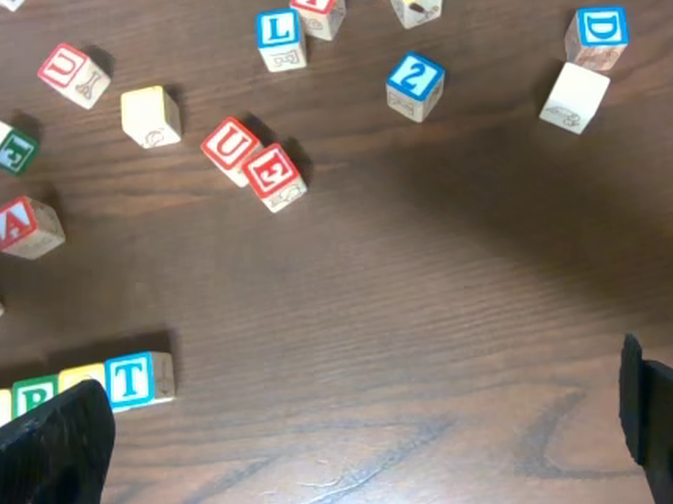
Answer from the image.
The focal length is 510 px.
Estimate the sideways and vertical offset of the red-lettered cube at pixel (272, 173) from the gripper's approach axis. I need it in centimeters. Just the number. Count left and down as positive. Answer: [5.8, 2.9]
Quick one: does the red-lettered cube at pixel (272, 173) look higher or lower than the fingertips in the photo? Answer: higher
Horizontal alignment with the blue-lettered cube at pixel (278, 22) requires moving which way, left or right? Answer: left
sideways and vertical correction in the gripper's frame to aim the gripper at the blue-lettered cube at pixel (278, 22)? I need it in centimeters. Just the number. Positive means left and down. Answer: [5.9, -6.0]
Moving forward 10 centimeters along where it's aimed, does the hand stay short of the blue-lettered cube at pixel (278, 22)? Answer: yes
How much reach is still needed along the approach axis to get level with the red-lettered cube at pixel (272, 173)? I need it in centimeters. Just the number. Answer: 24.5
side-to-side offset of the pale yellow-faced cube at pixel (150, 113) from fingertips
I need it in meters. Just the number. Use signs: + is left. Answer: 0.146
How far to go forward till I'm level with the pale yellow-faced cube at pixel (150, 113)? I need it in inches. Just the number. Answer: 11.1
